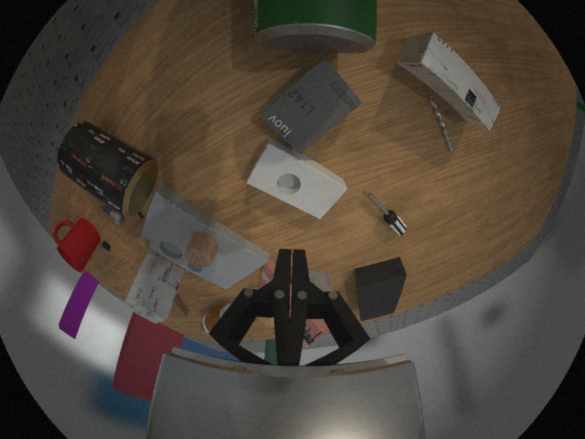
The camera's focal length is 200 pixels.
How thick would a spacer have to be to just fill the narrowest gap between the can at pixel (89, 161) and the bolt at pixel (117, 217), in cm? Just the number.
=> 5.9
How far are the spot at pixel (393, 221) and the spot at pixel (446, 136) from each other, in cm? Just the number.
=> 11.7
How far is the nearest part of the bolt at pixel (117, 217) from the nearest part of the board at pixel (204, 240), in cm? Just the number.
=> 3.6
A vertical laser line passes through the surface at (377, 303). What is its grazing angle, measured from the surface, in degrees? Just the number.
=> 90
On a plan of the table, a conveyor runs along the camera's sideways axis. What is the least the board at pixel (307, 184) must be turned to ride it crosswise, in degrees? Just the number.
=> 58
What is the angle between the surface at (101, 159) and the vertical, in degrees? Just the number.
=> 35
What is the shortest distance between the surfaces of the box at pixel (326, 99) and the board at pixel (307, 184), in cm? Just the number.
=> 0.6
